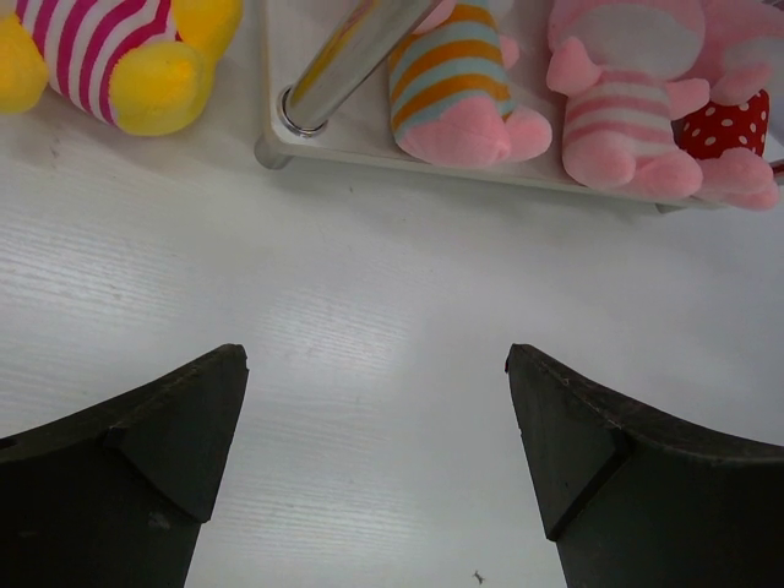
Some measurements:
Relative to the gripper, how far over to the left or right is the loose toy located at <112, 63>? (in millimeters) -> 127 to the left
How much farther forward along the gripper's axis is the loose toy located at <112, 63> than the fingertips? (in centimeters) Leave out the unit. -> 14.6
